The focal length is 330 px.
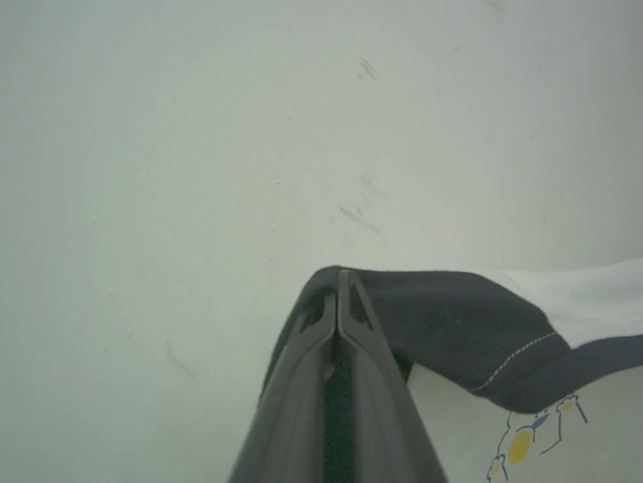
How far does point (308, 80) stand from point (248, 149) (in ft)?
0.185

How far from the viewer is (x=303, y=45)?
0.637 ft

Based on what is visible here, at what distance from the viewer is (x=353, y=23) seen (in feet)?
0.657

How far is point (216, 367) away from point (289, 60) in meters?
0.175

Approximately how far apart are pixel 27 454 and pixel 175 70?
0.674ft

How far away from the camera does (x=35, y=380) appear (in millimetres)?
159

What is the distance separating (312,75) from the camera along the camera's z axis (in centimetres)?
19.8

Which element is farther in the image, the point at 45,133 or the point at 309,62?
the point at 309,62

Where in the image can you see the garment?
(617, 294)

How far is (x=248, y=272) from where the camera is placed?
0.189 m

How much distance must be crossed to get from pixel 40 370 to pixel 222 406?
0.279ft

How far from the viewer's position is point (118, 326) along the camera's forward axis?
0.163 meters

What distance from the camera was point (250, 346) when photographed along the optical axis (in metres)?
0.180

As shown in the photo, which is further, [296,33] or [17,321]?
[296,33]

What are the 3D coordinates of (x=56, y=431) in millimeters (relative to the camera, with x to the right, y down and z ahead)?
(-128, 92, 165)

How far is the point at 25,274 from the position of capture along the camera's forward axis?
15.7 centimetres

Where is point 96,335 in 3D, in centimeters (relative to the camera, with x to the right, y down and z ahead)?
(-10.5, 4.4, 16.1)
